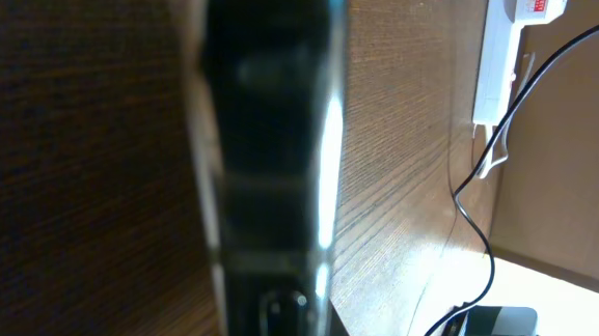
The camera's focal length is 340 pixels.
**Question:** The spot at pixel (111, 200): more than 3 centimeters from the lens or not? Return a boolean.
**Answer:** True

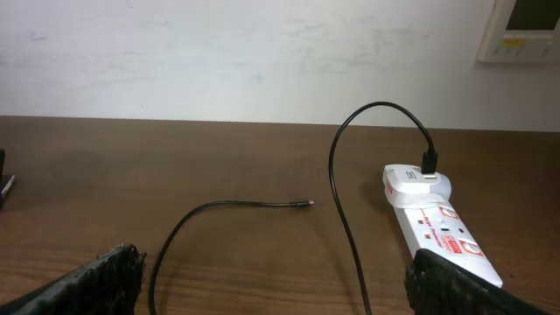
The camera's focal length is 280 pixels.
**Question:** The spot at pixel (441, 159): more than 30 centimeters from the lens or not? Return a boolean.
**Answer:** True

